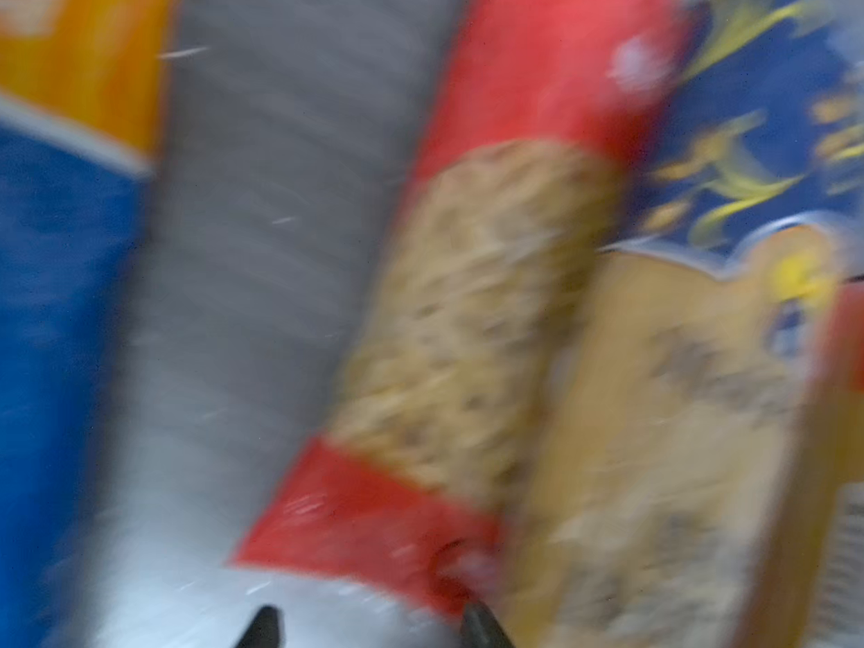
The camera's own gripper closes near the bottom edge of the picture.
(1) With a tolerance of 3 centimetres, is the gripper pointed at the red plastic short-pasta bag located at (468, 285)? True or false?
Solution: False.
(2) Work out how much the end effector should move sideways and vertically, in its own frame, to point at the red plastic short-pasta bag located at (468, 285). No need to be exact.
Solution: 1 inch right, 2 inches up.
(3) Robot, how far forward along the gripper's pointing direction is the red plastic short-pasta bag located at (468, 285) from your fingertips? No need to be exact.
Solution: 2 inches.
